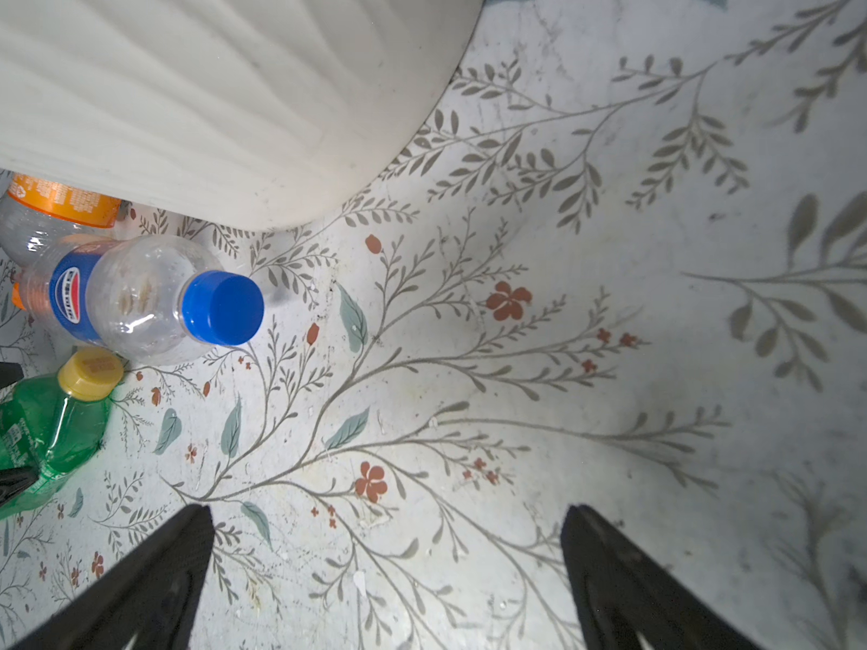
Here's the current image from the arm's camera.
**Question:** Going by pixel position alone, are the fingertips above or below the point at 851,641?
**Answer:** The fingertips appear above the point at 851,641 in the shot.

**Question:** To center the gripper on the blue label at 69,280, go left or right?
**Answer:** Looks like left.

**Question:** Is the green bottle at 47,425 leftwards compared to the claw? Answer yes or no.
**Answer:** Yes

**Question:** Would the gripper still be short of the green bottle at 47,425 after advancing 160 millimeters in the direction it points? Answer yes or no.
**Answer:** No

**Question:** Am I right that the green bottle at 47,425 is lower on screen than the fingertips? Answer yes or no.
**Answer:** No.

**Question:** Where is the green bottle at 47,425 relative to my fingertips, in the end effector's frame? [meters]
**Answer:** The gripper should go 0.22 meters to the left, 0.08 meters down and 0.12 meters forward.

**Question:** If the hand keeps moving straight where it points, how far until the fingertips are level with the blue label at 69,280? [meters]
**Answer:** About 0.11 meters, forward only.

